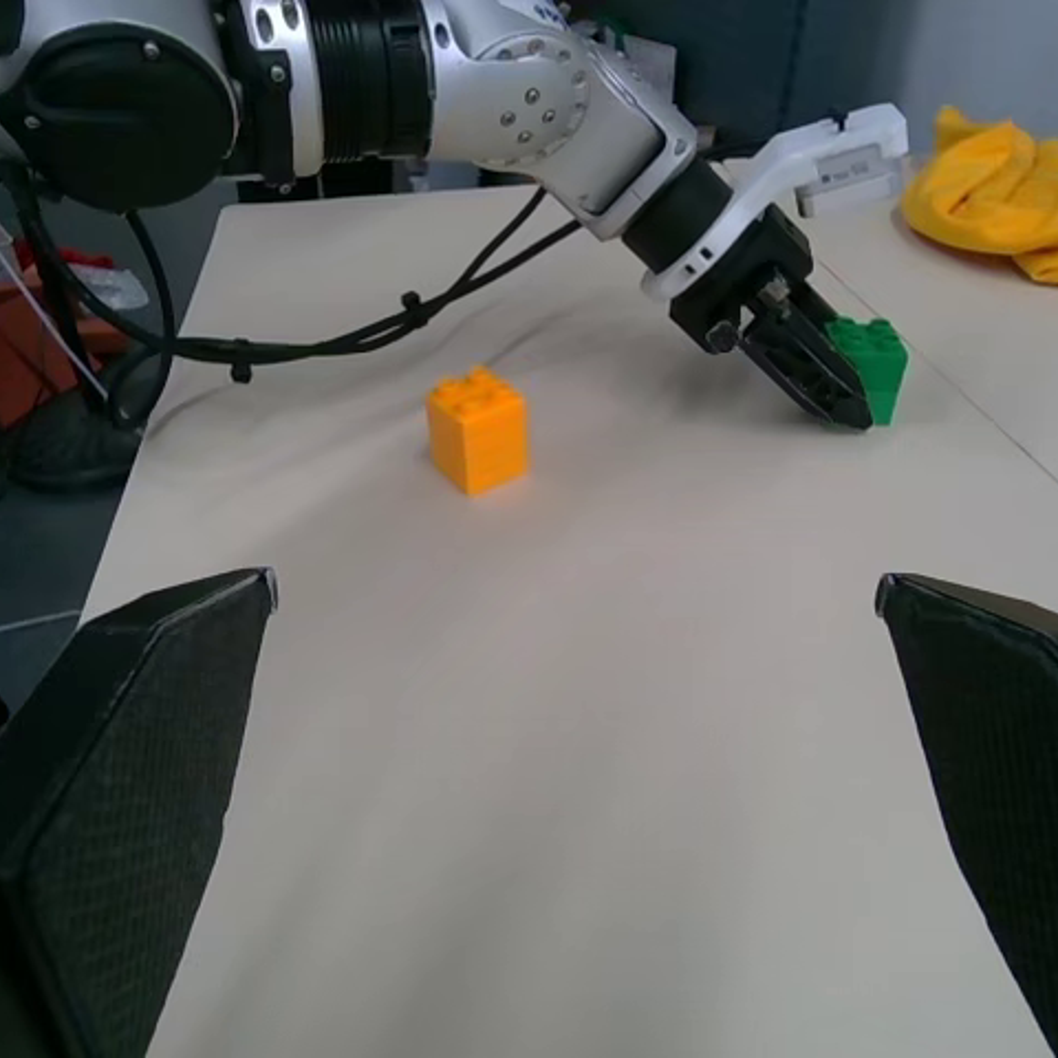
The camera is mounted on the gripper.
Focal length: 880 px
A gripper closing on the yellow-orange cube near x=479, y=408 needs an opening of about 3.9 cm.
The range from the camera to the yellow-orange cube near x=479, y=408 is 34.3 cm.
